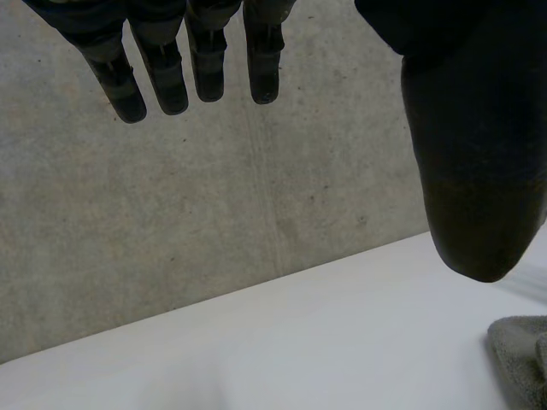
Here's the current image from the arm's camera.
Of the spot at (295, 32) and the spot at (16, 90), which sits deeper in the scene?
The spot at (295, 32), I'd say.
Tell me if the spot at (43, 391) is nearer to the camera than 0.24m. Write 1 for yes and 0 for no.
0
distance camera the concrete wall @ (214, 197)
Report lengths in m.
0.66m, roughly.
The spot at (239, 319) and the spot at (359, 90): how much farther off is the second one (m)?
0.15m more distance.
